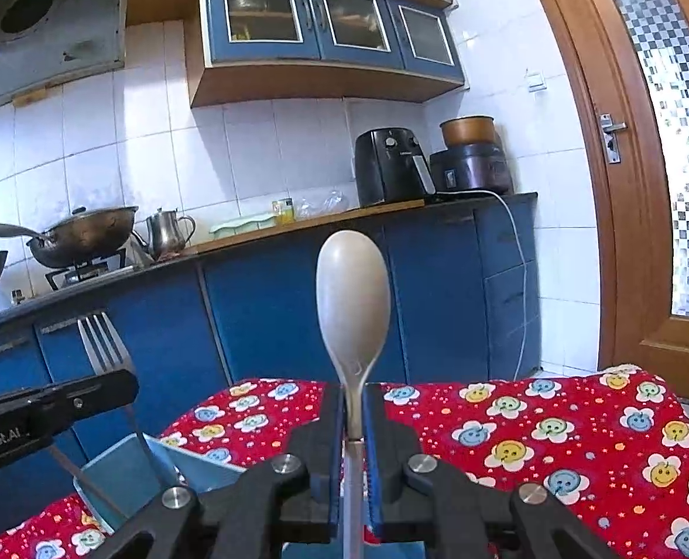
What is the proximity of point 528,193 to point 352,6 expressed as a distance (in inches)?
38.69

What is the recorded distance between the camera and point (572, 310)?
4.056 ft

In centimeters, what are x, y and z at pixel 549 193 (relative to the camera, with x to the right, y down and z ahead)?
(79.9, -34.8, 121.5)

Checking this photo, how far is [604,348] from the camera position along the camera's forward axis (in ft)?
3.68

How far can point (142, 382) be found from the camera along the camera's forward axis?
62.3 centimetres

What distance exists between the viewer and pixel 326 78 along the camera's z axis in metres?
1.14

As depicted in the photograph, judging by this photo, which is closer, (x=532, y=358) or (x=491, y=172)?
(x=491, y=172)

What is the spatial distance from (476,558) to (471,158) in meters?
1.37

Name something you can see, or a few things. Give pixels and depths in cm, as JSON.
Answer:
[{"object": "counter", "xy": [290, 232], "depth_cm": 77.0}]

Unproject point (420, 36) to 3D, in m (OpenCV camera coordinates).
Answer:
(0.306, -1.017, 1.221)

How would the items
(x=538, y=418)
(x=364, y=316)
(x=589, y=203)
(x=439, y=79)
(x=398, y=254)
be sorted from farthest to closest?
(x=439, y=79) > (x=589, y=203) > (x=398, y=254) > (x=538, y=418) > (x=364, y=316)

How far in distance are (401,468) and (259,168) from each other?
1.29 m

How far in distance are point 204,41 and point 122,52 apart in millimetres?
343

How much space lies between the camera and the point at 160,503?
2.34 inches

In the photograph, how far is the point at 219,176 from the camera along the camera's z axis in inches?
45.99

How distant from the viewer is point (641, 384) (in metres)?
0.27

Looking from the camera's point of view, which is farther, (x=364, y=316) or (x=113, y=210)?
(x=113, y=210)

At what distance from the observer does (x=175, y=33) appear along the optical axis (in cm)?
102.0
